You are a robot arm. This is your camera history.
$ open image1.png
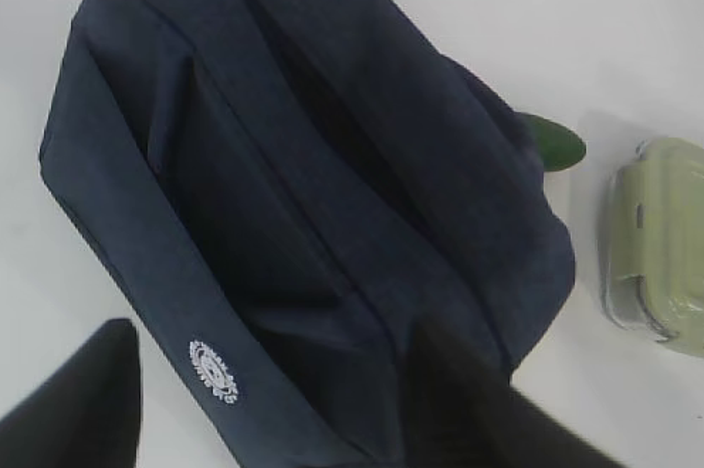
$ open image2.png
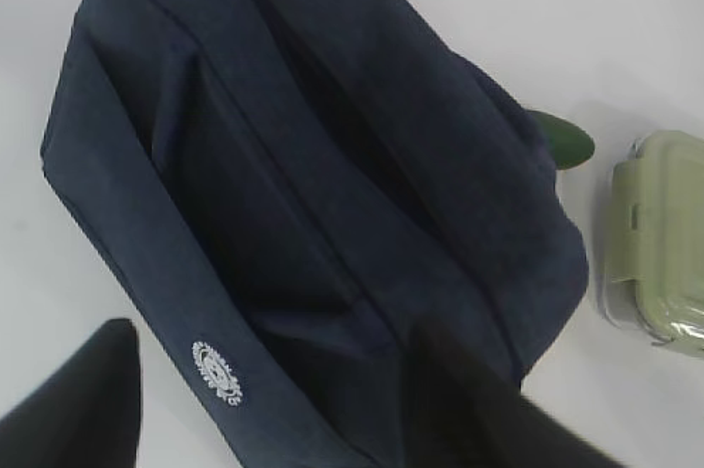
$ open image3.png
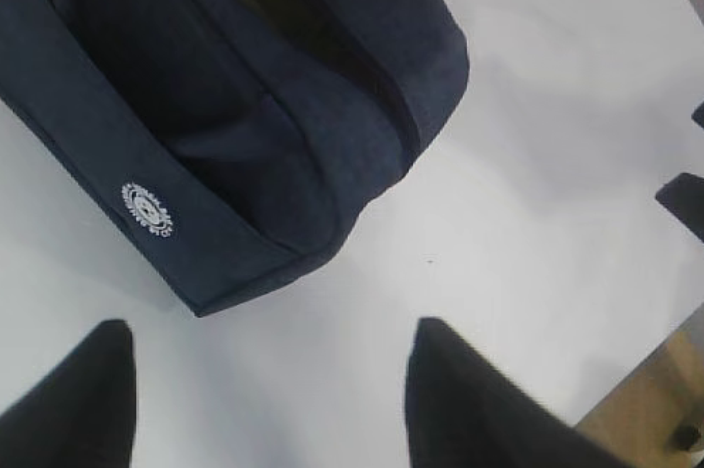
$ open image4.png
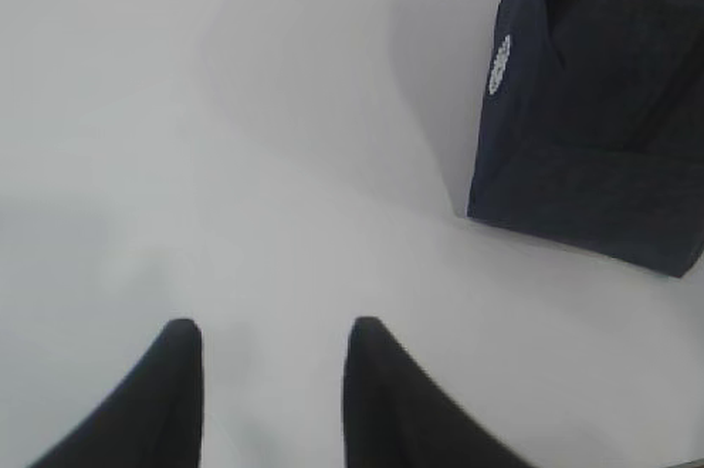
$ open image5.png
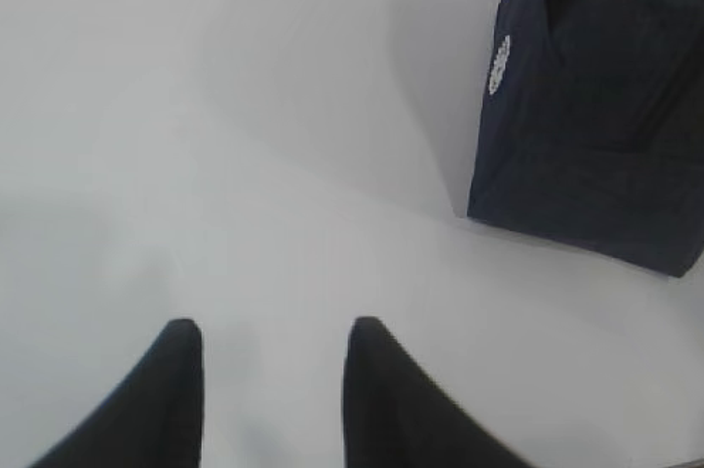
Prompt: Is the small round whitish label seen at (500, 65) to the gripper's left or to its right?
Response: right

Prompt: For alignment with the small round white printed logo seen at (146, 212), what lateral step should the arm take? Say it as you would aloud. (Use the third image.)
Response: left six centimetres

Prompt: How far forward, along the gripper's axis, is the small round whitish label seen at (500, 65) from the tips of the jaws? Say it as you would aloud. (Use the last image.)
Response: thirty centimetres

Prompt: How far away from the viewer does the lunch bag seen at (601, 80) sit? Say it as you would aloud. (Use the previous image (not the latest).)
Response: thirty-one centimetres

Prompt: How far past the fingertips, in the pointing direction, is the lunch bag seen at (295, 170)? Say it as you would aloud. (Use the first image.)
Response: eleven centimetres

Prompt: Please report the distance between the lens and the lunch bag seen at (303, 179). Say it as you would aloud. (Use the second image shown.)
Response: twenty-two centimetres

